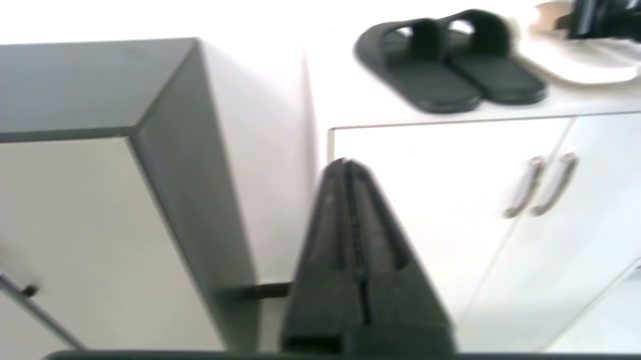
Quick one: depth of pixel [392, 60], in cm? 35.5 cm
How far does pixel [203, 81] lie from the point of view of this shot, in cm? 52.0 cm
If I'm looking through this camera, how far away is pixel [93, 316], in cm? 50.6 cm
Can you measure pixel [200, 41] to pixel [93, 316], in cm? 46.1 cm
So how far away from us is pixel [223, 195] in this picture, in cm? 61.0 cm
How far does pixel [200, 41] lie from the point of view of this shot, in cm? 51.2 cm
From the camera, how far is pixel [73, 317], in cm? 50.4 cm
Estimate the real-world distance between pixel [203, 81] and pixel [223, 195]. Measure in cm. 20.6 cm
